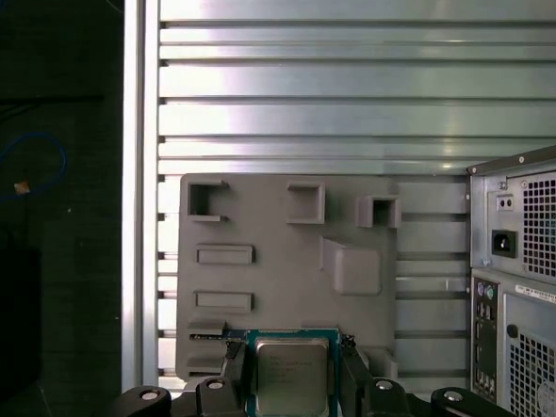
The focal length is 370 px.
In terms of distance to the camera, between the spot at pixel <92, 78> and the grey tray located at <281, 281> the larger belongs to the spot at pixel <92, 78>.
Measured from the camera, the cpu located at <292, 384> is 0.14 meters away.
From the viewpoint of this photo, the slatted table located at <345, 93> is 0.38 meters away.
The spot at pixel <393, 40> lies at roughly 0.38 meters from the camera.
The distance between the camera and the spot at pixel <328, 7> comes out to 0.38 meters.
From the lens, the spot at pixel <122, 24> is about 1.22 meters away.
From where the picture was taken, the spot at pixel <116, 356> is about 1.19 meters away.
